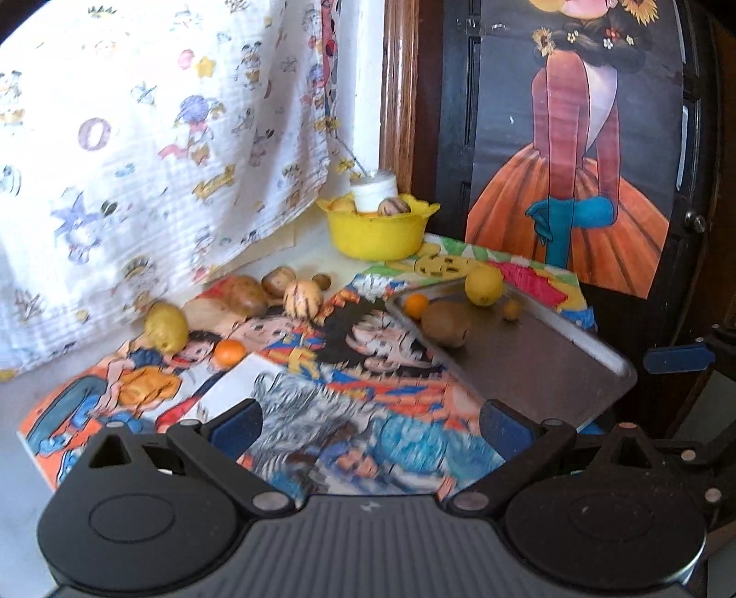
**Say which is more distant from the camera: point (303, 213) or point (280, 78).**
point (303, 213)

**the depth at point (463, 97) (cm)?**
74.2

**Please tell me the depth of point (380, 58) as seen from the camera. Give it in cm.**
58.4

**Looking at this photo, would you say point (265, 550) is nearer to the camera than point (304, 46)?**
Yes.

